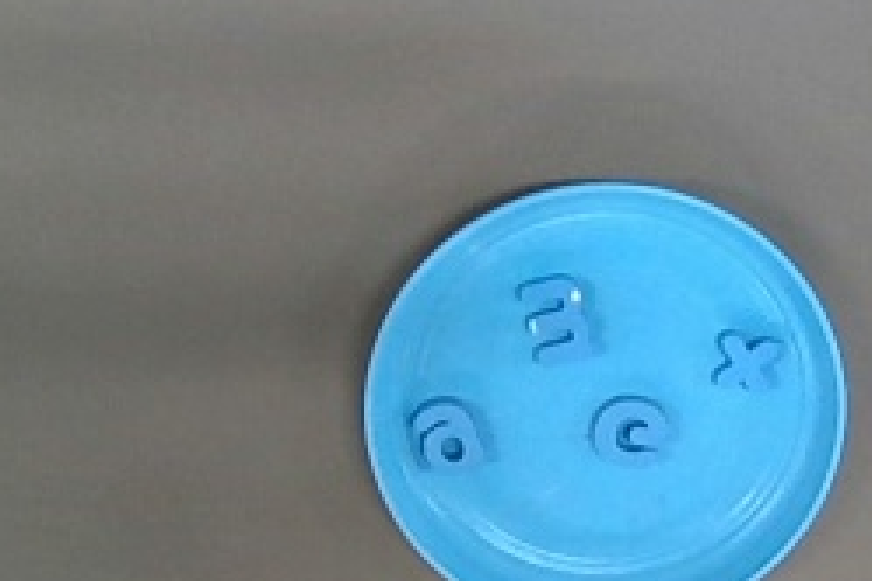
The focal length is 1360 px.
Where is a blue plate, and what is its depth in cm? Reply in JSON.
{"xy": [607, 400], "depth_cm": 57.5}
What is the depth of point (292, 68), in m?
0.537
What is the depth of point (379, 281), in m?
0.562
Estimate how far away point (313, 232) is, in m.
0.555
